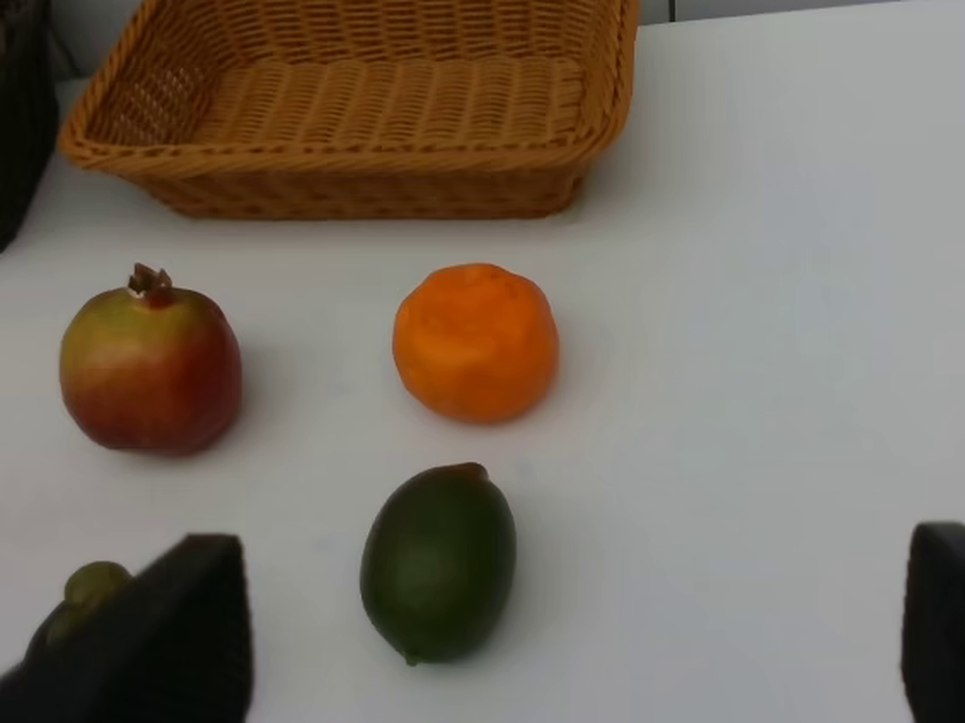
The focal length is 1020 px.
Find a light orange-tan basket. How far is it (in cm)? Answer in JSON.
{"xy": [340, 186], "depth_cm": 53.2}
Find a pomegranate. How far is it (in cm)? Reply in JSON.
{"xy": [150, 367], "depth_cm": 42.4}
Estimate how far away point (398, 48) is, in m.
0.665
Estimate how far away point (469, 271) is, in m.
0.459
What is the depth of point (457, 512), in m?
0.375
